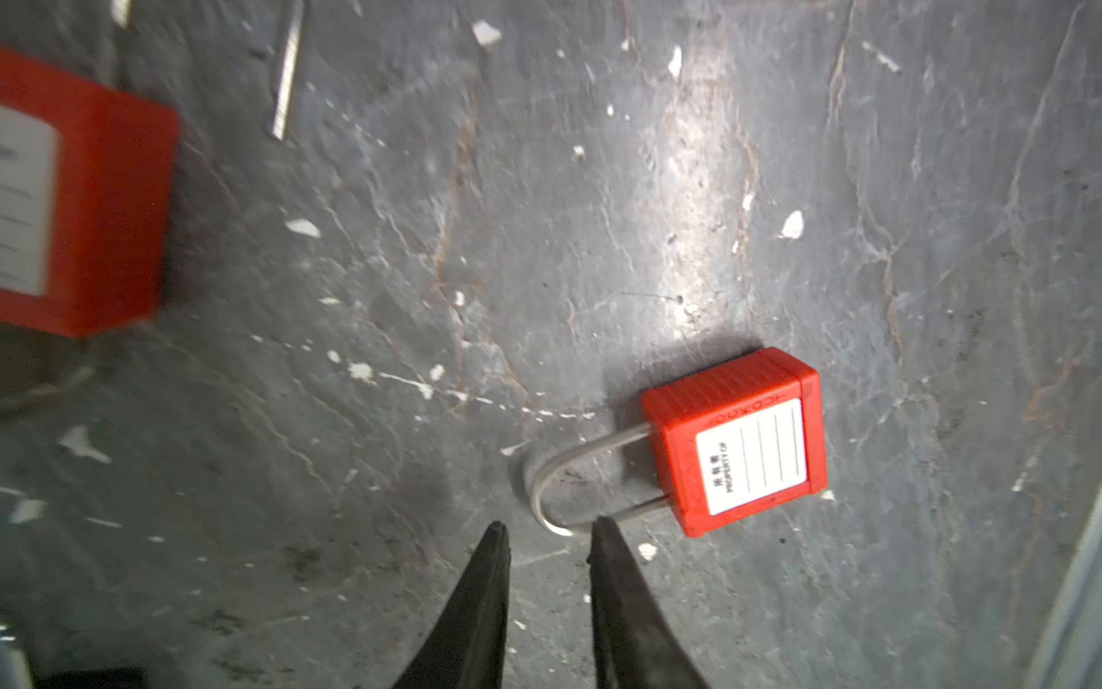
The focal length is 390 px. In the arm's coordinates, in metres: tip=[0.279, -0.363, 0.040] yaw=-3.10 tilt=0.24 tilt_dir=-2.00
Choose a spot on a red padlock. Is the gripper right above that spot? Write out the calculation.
Red padlock: pixel (736, 441)
Spot straight below the gripper: (535, 471)
Gap right in the picture: about 0.055 m
Gap up in the picture: about 0.017 m
Picture right, in the arm's axes = (cos(yaw), sin(yaw)) = (cos(-3.10), sin(-3.10)) = (-0.999, -0.042)
Picture up, in the arm's axes = (-sin(yaw), cos(yaw)) = (0.042, -0.999)
Move = gap right * picture right + gap up * picture up = 0.055 * (-0.999, -0.042) + 0.017 * (0.042, -0.999) = (-0.054, -0.019) m
Target = tip + move = (0.279, -0.363) + (-0.054, -0.019) = (0.225, -0.382) m
Length of the move = sqrt((-0.054)^2 + (-0.019)^2) = 0.057 m
Lined up (within 0.02 m)? 0.057 >= 0.02, so no
